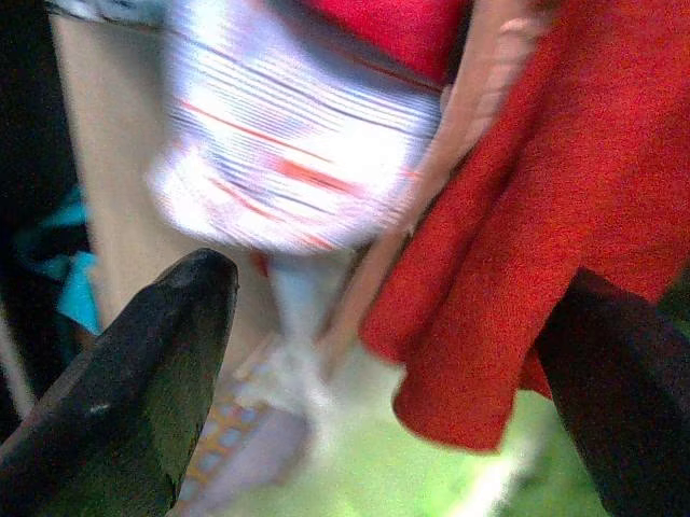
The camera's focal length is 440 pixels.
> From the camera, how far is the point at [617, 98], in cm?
The depth is 7.0 centimetres.
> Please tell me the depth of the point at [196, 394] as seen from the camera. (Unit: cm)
Somewhere near 7.9 centimetres.
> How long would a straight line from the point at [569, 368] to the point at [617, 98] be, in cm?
approx 4.9 centimetres
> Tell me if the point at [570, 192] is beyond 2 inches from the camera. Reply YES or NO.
YES.
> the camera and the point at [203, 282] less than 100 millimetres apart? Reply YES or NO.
YES.
